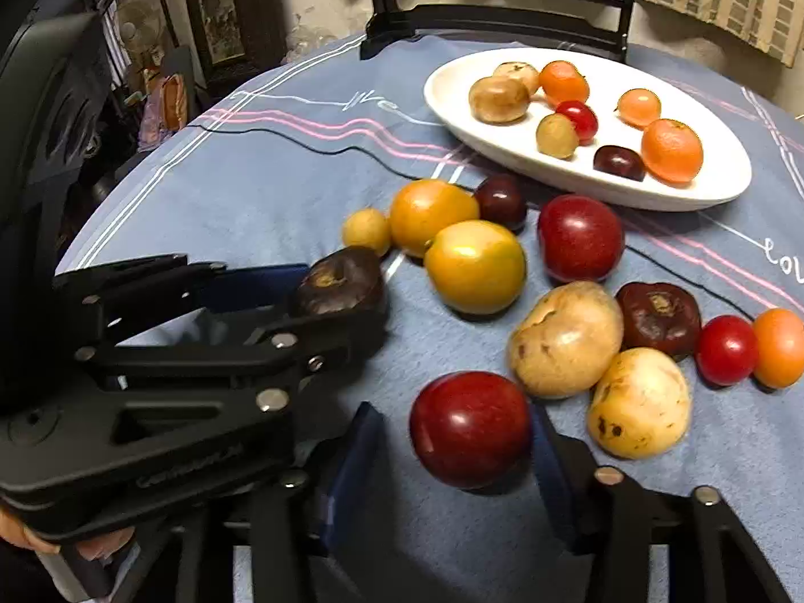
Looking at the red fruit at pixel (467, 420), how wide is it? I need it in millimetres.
36 millimetres

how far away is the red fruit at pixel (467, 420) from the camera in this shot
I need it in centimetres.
9.4 centimetres

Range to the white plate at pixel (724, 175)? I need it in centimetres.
17.9 centimetres

